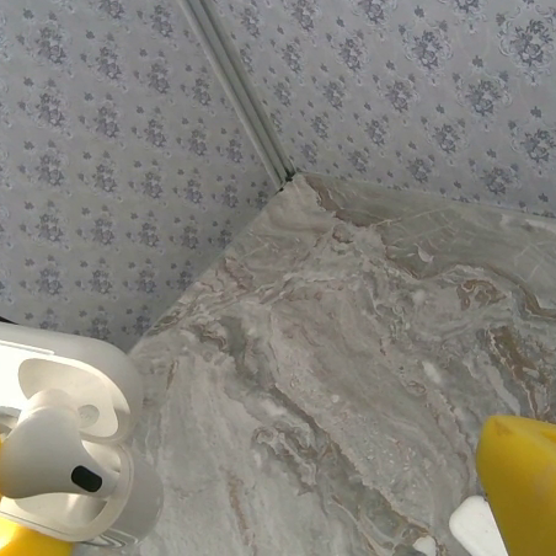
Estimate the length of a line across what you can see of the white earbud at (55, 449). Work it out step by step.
True size ≈ 2.0 cm
Edge pixels: (55, 390), (55, 492)
Size in pixels = 492 - 390 = 102 px
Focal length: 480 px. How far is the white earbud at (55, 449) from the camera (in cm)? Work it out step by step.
Distance = focal length · true size / size in pixels = 480 · 2.0 / 102 = 9.4 cm
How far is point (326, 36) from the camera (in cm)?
66.0
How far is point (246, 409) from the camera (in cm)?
61.8
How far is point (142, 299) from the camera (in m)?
0.869
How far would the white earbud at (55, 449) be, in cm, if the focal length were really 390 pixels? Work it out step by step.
Distance = focal length · true size / size in pixels = 390 · 2.0 / 102 = 7.6 cm
